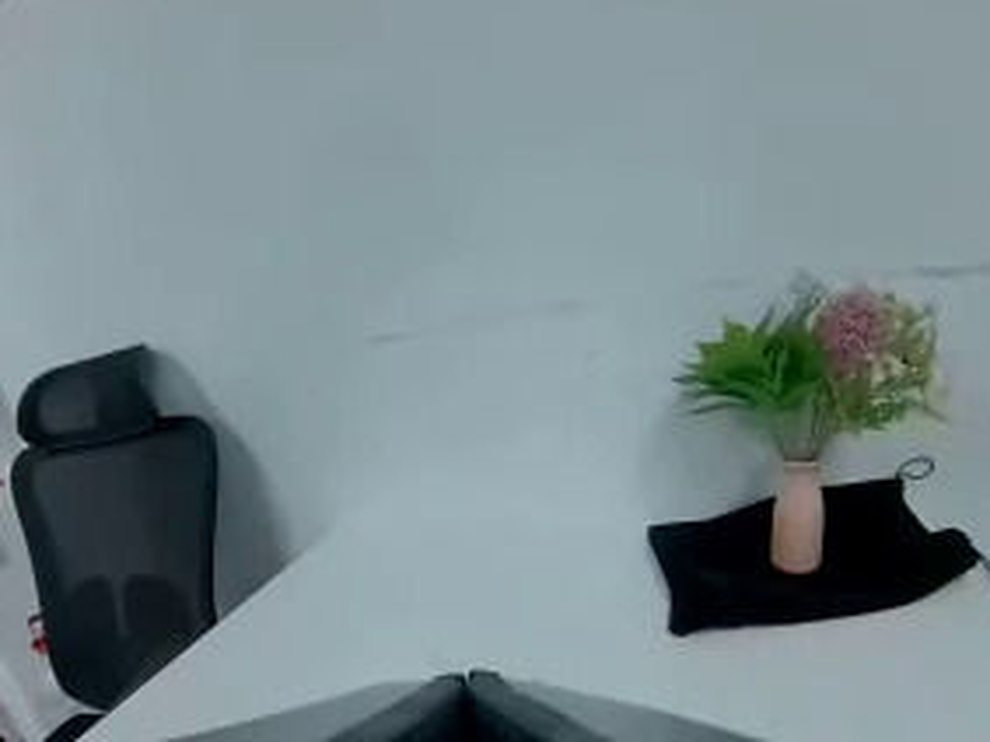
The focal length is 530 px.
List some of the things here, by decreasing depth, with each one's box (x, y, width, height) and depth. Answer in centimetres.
- black cloth bag: [647, 476, 336, 158], 52.4 cm
- pink vase: [770, 462, 56, 112], 51.0 cm
- green plant with pink flowers: [675, 284, 266, 178], 45.0 cm

